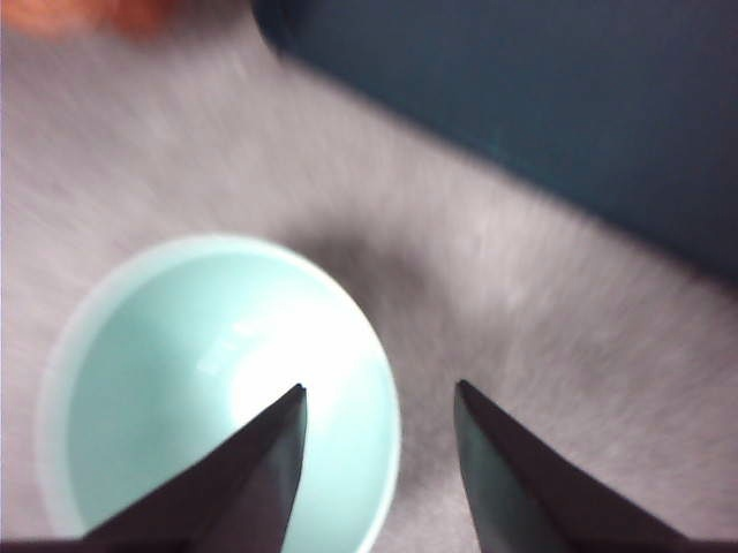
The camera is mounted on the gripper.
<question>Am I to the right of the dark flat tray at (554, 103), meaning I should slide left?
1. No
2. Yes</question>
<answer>1</answer>
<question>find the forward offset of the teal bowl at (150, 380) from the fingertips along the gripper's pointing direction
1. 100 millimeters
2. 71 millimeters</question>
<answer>2</answer>
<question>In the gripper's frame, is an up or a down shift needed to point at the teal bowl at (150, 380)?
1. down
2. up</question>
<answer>1</answer>
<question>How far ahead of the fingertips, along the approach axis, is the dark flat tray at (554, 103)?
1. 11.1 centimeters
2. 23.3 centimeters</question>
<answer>1</answer>
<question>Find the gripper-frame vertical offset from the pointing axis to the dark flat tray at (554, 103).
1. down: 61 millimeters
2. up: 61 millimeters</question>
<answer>2</answer>
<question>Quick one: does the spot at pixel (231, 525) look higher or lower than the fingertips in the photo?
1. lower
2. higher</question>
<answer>1</answer>
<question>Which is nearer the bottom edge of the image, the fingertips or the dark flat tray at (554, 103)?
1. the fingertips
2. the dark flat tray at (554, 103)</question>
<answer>1</answer>
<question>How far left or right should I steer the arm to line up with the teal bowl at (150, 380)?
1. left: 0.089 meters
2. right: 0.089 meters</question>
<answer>1</answer>
